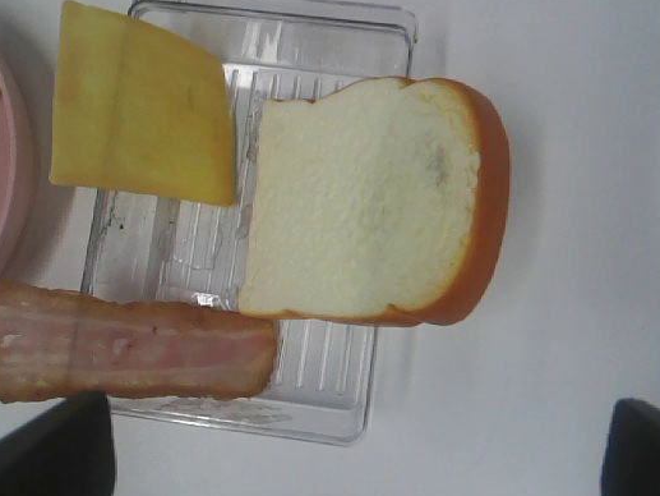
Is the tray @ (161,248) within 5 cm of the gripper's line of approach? Nope.
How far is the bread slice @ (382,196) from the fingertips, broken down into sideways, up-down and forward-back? 1.1 cm to the right / 0.9 cm up / 15.6 cm forward.
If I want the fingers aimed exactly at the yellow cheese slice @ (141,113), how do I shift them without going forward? 9.9 cm to the left / 3.7 cm up.
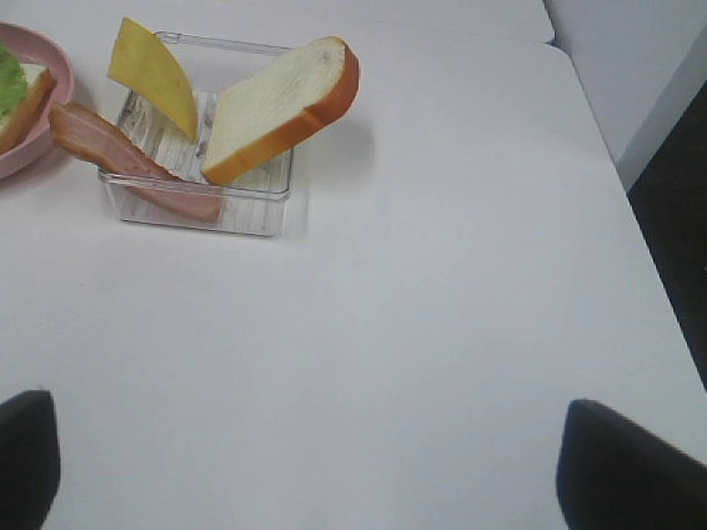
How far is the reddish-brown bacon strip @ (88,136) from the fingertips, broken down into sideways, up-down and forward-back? 14.3 cm to the left / 1.1 cm up / 32.3 cm forward.
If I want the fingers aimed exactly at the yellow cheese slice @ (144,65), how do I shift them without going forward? 12.4 cm to the left / 5.2 cm up.
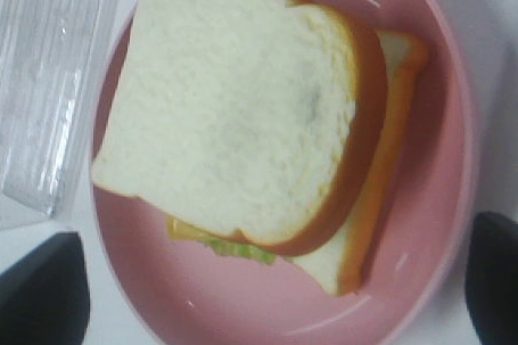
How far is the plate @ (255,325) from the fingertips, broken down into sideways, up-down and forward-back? 0.3 cm to the left / 11.0 cm down / 10.9 cm forward.
